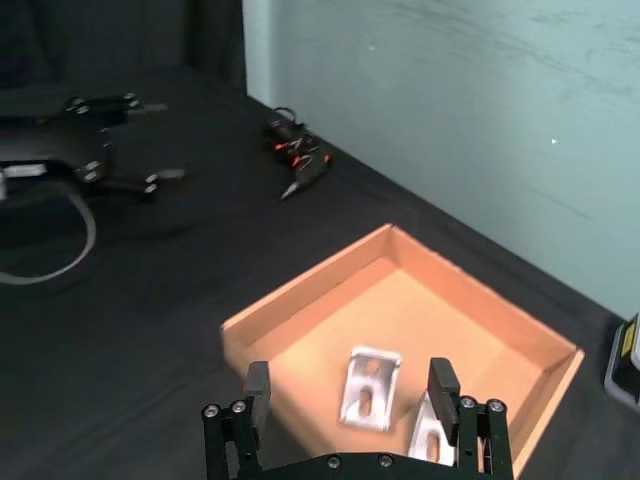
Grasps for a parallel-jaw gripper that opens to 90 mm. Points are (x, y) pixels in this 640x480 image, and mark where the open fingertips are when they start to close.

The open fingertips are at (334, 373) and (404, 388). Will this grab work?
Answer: Yes

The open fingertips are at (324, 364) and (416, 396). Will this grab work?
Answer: Yes

